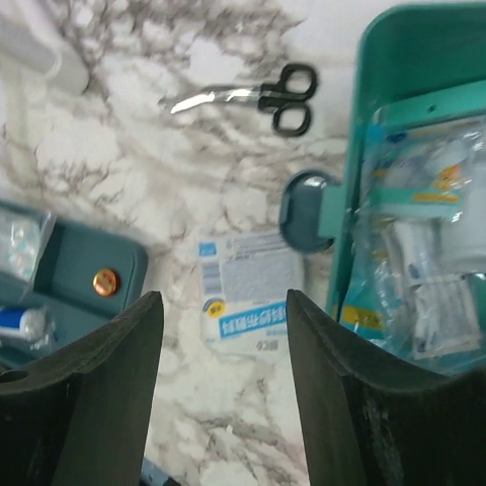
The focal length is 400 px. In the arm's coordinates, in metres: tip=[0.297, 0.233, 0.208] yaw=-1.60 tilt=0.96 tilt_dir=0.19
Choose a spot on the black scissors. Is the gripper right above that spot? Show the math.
Black scissors: at (275, 98)
Going straight down, the gripper lands at: (299, 279)
Offset right in the picture ≈ -0.019 m
Offset up in the picture ≈ 0.155 m
Picture right, in the arm's axes = (cos(yaw), sin(yaw)) = (cos(-1.60), sin(-1.60)) = (-0.029, -1.000)
Picture up, in the arm's axes = (-sin(yaw), cos(yaw)) = (1.000, -0.029)
Move = offset right · picture right + offset up · picture up = -0.019 · (-0.029, -1.000) + 0.155 · (1.000, -0.029) = (0.156, 0.015) m
Goal = tip + move = (0.297, 0.233) + (0.156, 0.015) = (0.453, 0.248) m
Length of the move = √(0.156² + 0.015²) = 0.157 m
Lined up (within 0.02 m)? 0.157 ≥ 0.02, so no
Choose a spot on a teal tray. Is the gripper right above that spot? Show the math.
Teal tray: at (78, 248)
Going straight down, the gripper lands at: (299, 279)
Offset right in the picture ≈ -0.224 m
Offset up in the picture ≈ 0.030 m
Picture right, in the arm's axes = (cos(yaw), sin(yaw)) = (cos(-1.60), sin(-1.60)) = (-0.029, -1.000)
Picture up, in the arm's axes = (-sin(yaw), cos(yaw)) = (1.000, -0.029)
Move = offset right · picture right + offset up · picture up = -0.224 · (-0.029, -1.000) + 0.030 · (1.000, -0.029) = (0.036, 0.223) m
Goal = tip + move = (0.297, 0.233) + (0.036, 0.223) = (0.333, 0.456) m
Length of the move = √(0.036² + 0.223²) = 0.226 m
Lined up (within 0.02 m)? 0.226 ≥ 0.02, so no
